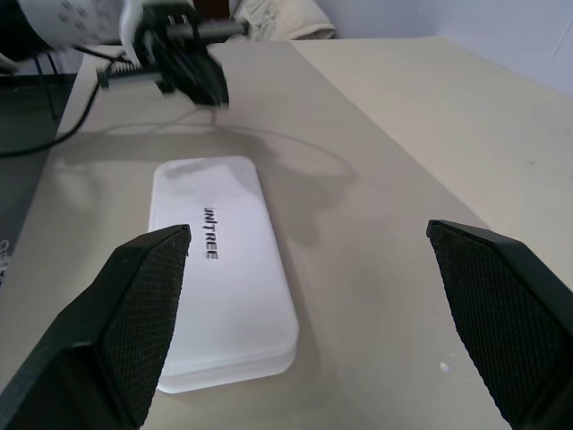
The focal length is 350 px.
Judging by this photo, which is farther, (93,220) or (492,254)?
(93,220)

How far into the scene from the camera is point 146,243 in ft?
0.259

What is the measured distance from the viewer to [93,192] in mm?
337

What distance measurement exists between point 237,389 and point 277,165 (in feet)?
0.767

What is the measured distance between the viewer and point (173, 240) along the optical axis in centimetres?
9.0

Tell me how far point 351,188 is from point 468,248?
27.1cm

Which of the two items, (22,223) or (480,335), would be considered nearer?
(480,335)

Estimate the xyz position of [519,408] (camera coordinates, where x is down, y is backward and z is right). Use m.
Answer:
(0.036, -0.064, 0.045)

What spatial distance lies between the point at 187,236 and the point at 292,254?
0.179 metres

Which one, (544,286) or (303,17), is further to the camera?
(303,17)

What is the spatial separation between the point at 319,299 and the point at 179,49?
8.26 inches

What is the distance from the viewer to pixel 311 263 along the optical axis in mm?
269

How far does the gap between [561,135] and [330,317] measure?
0.441 m

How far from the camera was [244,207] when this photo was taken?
0.929 ft

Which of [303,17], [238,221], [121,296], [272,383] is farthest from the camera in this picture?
[303,17]

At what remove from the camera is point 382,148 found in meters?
0.418

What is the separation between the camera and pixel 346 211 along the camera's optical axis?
32.0 cm

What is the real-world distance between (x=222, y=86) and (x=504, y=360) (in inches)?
9.82

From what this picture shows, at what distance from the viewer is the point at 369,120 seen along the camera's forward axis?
0.476 m

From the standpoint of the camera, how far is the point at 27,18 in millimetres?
295

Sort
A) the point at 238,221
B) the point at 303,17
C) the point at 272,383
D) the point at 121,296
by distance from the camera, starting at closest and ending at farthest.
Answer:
the point at 121,296
the point at 272,383
the point at 238,221
the point at 303,17

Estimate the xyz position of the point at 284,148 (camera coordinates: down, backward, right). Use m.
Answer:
(-0.075, -0.405, 0.005)

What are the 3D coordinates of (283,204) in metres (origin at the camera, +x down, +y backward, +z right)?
(-0.008, -0.324, 0.003)
